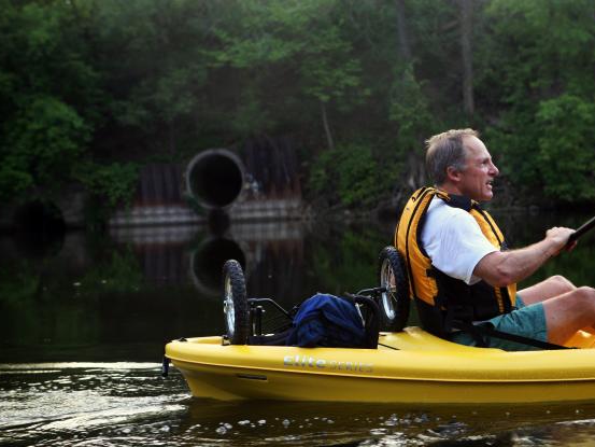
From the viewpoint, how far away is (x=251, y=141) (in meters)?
30.3

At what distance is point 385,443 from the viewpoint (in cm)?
485

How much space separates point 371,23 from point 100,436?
89.5 feet

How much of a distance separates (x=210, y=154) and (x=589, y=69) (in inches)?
397

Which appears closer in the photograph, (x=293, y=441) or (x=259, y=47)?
(x=293, y=441)

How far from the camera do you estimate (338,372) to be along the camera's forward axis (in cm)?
556

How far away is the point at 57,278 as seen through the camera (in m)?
14.7

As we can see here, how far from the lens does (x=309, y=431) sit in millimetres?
5156

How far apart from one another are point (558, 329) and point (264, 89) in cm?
2706

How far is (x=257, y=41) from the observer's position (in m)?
30.4

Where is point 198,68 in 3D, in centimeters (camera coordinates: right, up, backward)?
(-281, 439, -3117)

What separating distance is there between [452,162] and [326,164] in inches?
982

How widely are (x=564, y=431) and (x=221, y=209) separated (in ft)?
80.9

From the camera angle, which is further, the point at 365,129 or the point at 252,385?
the point at 365,129

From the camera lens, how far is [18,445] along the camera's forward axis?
5.00 meters

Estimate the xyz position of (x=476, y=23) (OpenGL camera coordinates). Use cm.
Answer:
(510, 572, -3133)

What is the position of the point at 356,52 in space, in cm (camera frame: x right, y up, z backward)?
(171, 495, -3177)

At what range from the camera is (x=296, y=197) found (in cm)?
2997

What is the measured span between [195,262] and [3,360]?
8.17 metres

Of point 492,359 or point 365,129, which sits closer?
point 492,359

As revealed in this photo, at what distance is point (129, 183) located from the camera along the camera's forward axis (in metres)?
29.7
